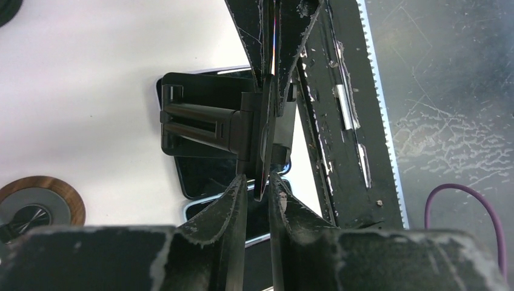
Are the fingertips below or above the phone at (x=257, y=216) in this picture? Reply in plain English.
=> The fingertips appear above the phone at (x=257, y=216) in the picture.
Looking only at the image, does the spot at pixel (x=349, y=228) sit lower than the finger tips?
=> Yes.
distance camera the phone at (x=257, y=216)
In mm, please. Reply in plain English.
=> The phone at (x=257, y=216) appears at a camera distance of 357 mm.
